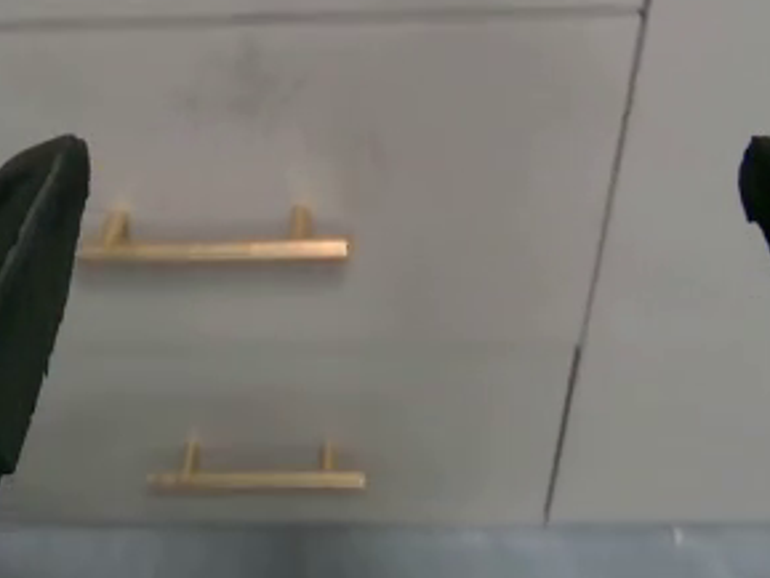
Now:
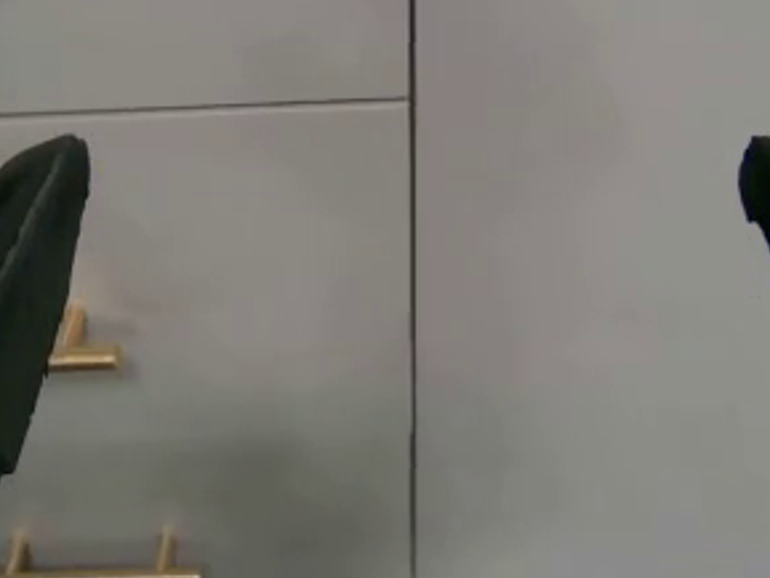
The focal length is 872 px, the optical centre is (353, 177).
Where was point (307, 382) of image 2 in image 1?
[492, 288]
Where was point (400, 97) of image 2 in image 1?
[636, 10]
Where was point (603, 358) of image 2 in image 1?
[766, 268]
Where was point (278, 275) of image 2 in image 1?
[488, 179]
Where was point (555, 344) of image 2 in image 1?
[725, 254]
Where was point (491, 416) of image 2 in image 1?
[652, 328]
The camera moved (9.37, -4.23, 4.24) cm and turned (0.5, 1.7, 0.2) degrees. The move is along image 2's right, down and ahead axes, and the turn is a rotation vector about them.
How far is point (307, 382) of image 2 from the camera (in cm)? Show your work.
Match in image 1: (492, 288)
Lens distortion: small
Without the rotation = (492, 288) rotated by (-0.5, -1.7, -0.2) degrees = (466, 295)
Shift in x = 466 - 307 = 159 px
Pixels from centre = 466 - 353 = 113 px
Depth = (focal length * move right - pixels from centre * move ahead) / shift = (872 * 9.37 - 113 * 4.24) / 159 = (8170.64 - 479.12) / 159 = 7691.52 / 159 = 48.4 cm
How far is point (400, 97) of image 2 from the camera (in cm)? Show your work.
Match in image 1: (636, 10)
Lens distortion: small
Without the rotation = (636, 10) rotated by (-0.5, -1.7, -0.2) degrees = (607, 18)
Shift in x = 607 - 400 = 207 px
Pixels from centre = 607 - 353 = 254 px
Depth = (focal length * move right - pixels from centre * move ahead) / shift = (872 * 9.37 - 254 * 4.24) / 207 = (8170.64 - 1076.96) / 207 = 7093.68 / 207 = 34.3 cm
